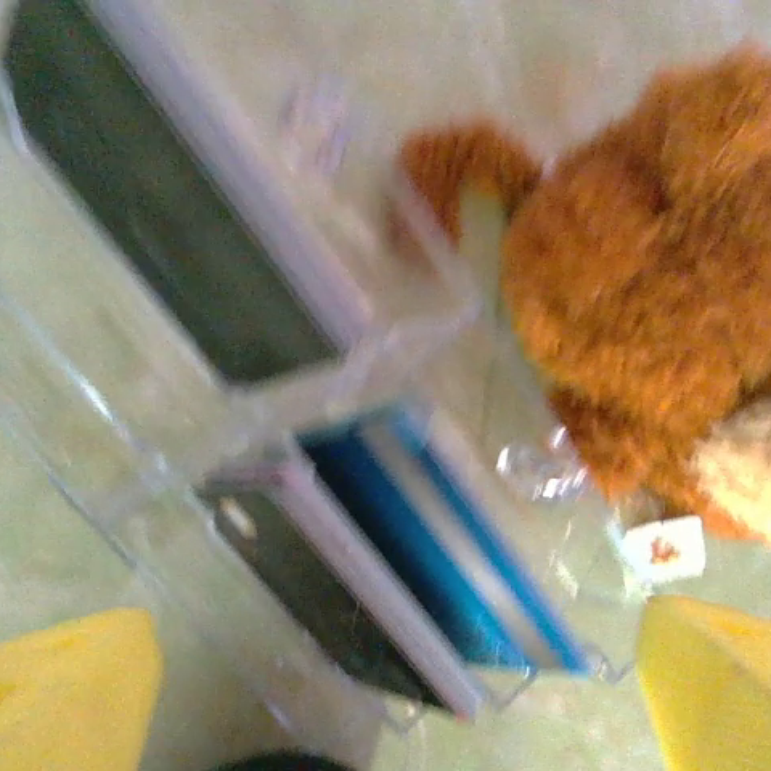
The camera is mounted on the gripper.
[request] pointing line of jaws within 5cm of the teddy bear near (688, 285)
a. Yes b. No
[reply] b
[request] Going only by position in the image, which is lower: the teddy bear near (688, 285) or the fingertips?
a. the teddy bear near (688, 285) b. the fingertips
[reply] b
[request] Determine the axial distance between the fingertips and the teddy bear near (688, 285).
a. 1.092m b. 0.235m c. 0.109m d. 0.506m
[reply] c
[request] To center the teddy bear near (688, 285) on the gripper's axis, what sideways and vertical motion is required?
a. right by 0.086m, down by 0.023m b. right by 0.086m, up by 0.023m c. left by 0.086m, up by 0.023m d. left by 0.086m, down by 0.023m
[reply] b
